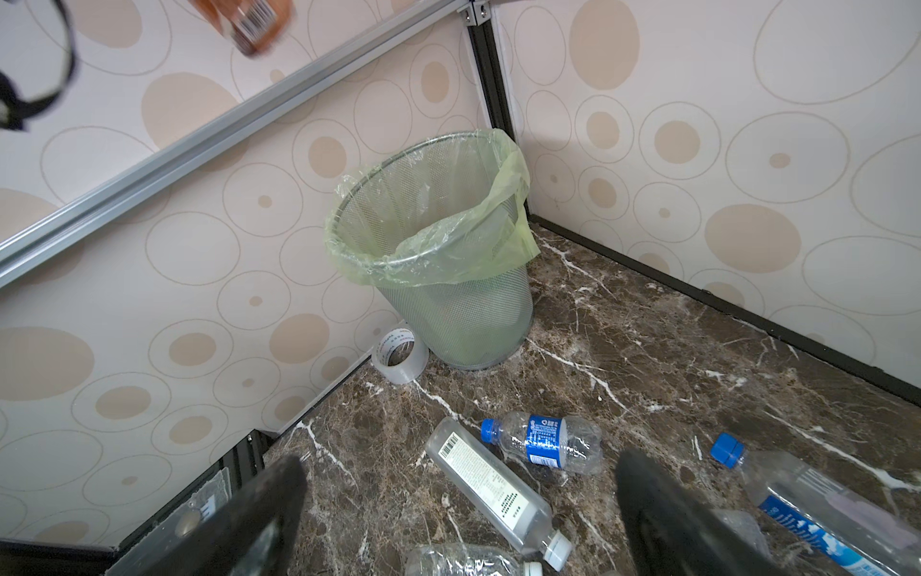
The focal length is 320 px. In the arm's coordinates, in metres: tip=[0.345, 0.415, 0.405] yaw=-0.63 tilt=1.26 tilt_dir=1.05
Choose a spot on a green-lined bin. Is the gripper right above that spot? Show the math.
Green-lined bin: at (449, 299)
Where the gripper would land: below the picture
Offset right in the picture ≈ -0.075 m
Offset up in the picture ≈ 0.251 m
Picture right, in the arm's axes = (cos(yaw), sin(yaw)) = (cos(-0.63), sin(-0.63)) = (0.808, -0.589)
Picture up, in the arm's axes = (-sin(yaw), cos(yaw)) = (0.589, 0.808)
Move = offset right × picture right + offset up × picture up = -0.075 × (0.808, -0.589) + 0.251 × (0.589, 0.808) = (0.087, 0.247) m
Target = tip + move = (0.345, 0.415) + (0.087, 0.247) = (0.432, 0.662) m
Distance to move = √(0.087² + 0.247²) = 0.262 m
Lined up (within 0.02 m)? 0.262 ≥ 0.02, so no
